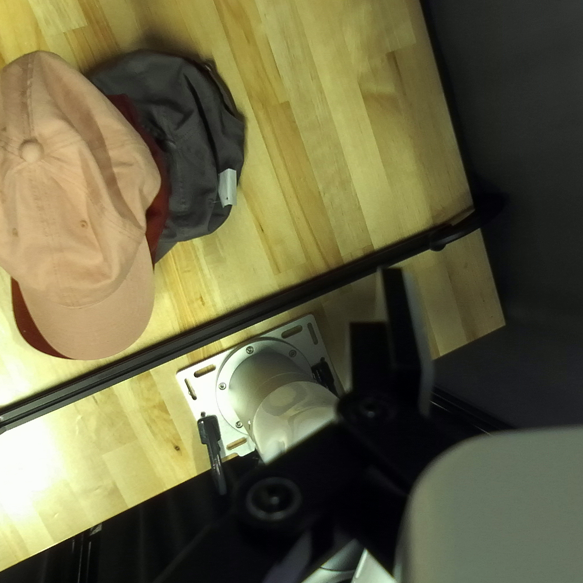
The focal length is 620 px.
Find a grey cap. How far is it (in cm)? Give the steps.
Position in the image: (172, 86)
Endpoints: (147, 51), (214, 229)
Size in pixels = √((214 - 147)² + (229 - 51)²) = 190 px
Actual size ≈ 18.6 cm
Distance from the camera = focal length × actual size / size in pixels = 620 × 18.6 / 190 = 60.7 cm
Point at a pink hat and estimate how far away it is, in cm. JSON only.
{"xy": [56, 165], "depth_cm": 52.2}
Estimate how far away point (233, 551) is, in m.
0.09
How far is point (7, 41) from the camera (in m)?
0.61
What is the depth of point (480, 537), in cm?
6.6
